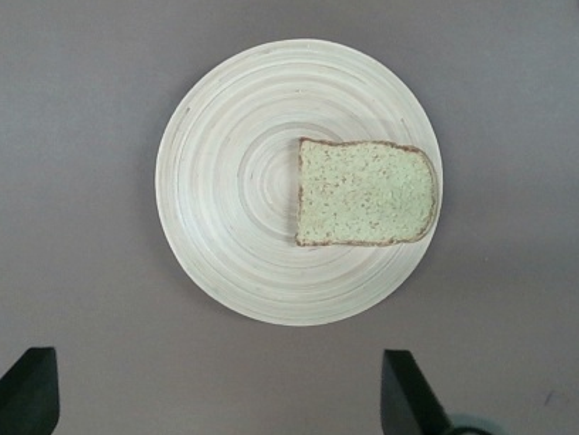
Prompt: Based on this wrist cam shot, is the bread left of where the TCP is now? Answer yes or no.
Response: no

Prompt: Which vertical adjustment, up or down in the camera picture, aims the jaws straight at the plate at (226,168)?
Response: up

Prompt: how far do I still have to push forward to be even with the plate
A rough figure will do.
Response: 44 centimetres

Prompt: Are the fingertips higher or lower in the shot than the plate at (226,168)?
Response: lower

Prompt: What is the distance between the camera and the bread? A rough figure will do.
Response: 58 centimetres

